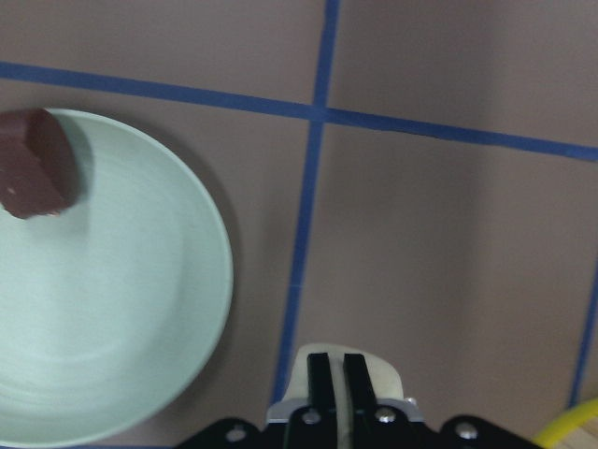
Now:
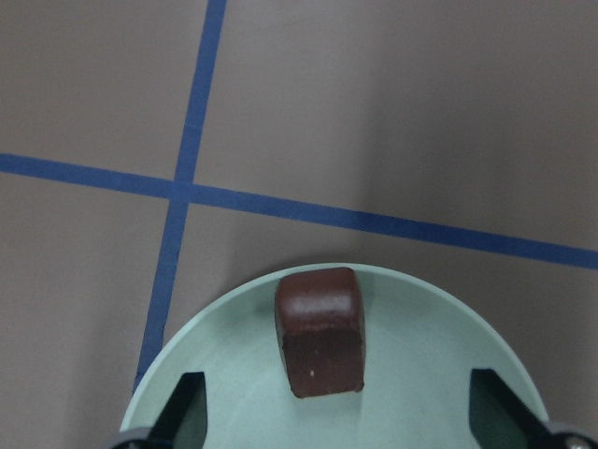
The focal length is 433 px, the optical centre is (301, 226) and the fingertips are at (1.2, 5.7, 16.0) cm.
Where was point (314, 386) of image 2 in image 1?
[22, 205]
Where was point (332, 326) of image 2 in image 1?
[5, 146]
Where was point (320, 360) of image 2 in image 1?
[11, 178]
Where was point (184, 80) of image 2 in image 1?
out of view
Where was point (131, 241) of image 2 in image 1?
out of view
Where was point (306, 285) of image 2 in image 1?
out of view
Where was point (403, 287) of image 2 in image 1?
[107, 129]
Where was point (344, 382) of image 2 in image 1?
[49, 202]
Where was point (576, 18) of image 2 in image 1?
out of view
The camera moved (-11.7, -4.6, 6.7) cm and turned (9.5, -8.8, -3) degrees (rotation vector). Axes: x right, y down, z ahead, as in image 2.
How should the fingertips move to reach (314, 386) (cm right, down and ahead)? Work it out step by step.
In image 1: (22, 205)
Lens distortion: small
Corrected for the turn = (22, 205) rotated by (-9.5, 8.8, 3) degrees = (107, 264)
Parallax in x = 107 − 314 = -207 px
Pixels from centre = 107 − 301 = -194 px
Depth = (focal length × move right − pixels from centre × move ahead) ÷ parallax = (433 × (-11.7) − (-194) × 6.7) ÷ (-207) = (-5066.1 − (-1299.8)) ÷ (-207) = -3766.3 ÷ (-207) = 18.2 cm
Right of the camera = (x − centre x) × depth ÷ focal length = (314 − 301) × 18.2 ÷ 433 = 0.5 cm
Down from the camera = (y − centre y) × depth ÷ focal length = (386 − 226) × 18.2 ÷ 433 = 6.7 cm
From the fingertips = (right, down, depth) − fingertips = (0.5, 6.7, 18.2) − (1.2, 5.7, 16.0) = (-0.7, 1.0, 2.2) cm
Would closing now pinch that exact spot? no
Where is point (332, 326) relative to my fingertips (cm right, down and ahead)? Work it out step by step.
In image 1: (5, 146)
Lens distortion: small
Corrected for the turn = (5, 146) rotated by (-9.5, 8.8, 3) degrees = (100, 210)
Parallax in x = 100 − 332 = -232 px
Pixels from centre = 100 − 301 = -201 px
Depth = (focal length × move right − pixels from centre × move ahead) ÷ parallax = (433 × (-11.7) − (-201) × 6.7) ÷ (-232) = (-5066.1 − (-1346.7)) ÷ (-232) = -3719.4 ÷ (-232) = 16.0 cm
Right of the camera = (x − centre x) × depth ÷ focal length = (332 − 301) × 16.0 ÷ 433 = 1.1 cm
Down from the camera = (y − centre y) × depth ÷ focal length = (326 − 226) × 16.0 ÷ 433 = 3.7 cm
From the fingertips = (right, down, depth) − fingertips = (1.1, 3.7, 16.0) − (1.2, 5.7, 16.0) = (-0.1, -2.0, 0.0) cm
Would closing now pinch that exact spot? no
